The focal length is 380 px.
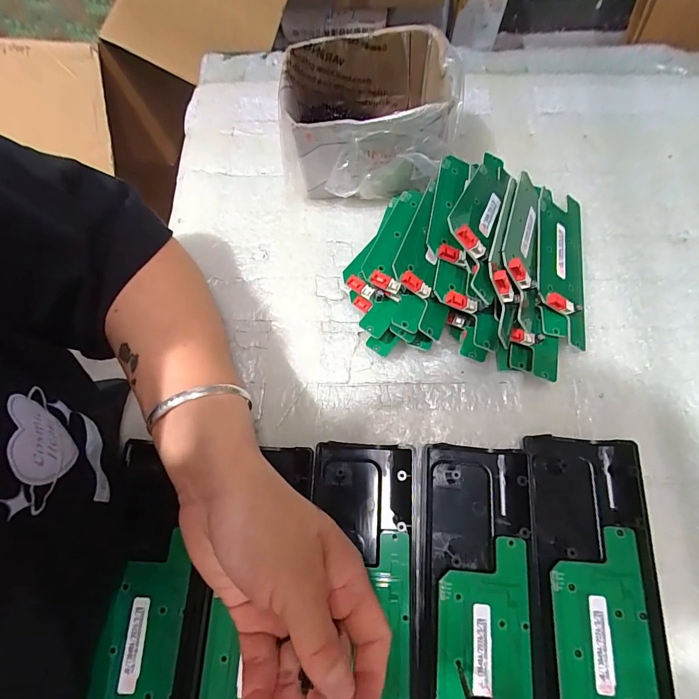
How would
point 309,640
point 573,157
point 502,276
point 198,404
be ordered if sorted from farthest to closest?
1. point 573,157
2. point 502,276
3. point 198,404
4. point 309,640

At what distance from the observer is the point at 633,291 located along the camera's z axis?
308mm

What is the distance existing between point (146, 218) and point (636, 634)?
405 mm

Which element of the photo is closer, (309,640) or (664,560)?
(309,640)

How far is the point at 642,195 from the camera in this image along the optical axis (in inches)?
13.35

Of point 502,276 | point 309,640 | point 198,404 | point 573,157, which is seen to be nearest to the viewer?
point 309,640

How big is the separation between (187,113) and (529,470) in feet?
1.447

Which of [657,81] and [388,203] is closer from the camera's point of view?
[388,203]

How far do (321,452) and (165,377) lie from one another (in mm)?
116

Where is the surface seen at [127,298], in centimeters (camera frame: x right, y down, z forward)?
(-13.6, -3.2, 23.4)

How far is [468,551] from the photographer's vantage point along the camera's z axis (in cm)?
25.0

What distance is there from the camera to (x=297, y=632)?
16.3 centimetres

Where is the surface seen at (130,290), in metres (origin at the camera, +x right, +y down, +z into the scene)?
(-0.135, -0.036, 0.234)

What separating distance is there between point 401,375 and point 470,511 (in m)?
0.104

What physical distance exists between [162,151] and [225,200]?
1.875ft

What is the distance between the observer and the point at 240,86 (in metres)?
0.381

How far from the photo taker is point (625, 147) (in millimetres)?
354

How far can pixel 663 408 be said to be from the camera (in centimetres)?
27.5

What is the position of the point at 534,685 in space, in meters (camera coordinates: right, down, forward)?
(0.106, 0.193, 0.218)

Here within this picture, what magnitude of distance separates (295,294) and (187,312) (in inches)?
3.80

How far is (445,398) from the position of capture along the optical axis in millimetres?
283

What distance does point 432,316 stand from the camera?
26.8cm

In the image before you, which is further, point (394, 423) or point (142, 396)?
point (394, 423)
